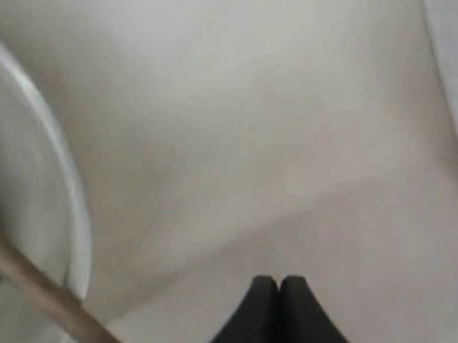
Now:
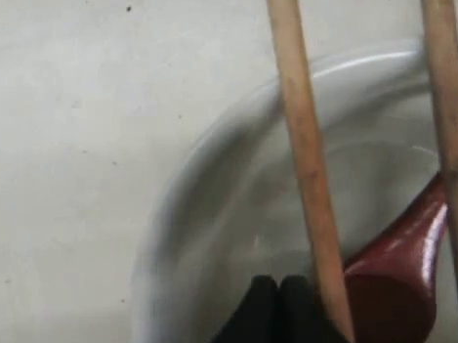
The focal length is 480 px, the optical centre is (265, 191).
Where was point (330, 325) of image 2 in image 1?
on the gripper
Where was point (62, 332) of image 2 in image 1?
out of view
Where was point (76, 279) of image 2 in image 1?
out of view
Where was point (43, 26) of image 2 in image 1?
out of view
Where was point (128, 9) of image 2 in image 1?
out of view
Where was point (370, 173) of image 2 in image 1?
out of view
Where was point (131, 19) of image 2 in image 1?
out of view
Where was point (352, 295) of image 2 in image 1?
out of view
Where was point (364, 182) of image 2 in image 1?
out of view
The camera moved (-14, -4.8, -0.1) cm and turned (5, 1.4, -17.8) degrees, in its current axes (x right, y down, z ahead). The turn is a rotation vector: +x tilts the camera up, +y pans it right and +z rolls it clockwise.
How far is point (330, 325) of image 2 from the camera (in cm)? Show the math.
Match in image 1: it moves with the camera, so can't triangulate
Depth ≈ 9.1 cm
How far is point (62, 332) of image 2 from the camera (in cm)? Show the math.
Match in image 1: out of view, so can't triangulate
Depth ≈ 17.1 cm
